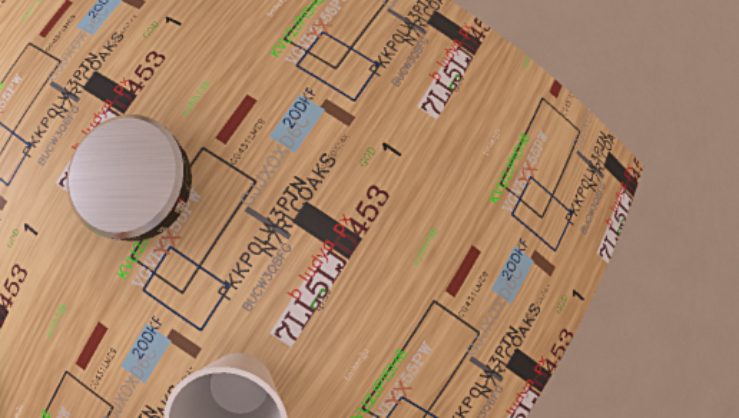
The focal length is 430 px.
is the cup seen at 224,417 closer than 500 millimeters to the camera
Reply YES or NO.
Answer:
YES.
Estimate how far the cup seen at 224,417 lies from the can seen at 129,179 in the physical scene.
Answer:
I'd say 172 millimeters.
Give me the depth of the surface at 27,258.
Answer:
245 millimeters from the camera.
Please tell me the depth of the can seen at 129,179 as seen from the camera.
Answer:
That's 238 millimeters.
Does the surface at 676,39 fall at a range of less than 2600 millimeters from the camera? Reply YES or NO.
Answer:
YES.
What is the distance between the camera and the surface at 716,351?
Answer:
Around 1324 millimeters.
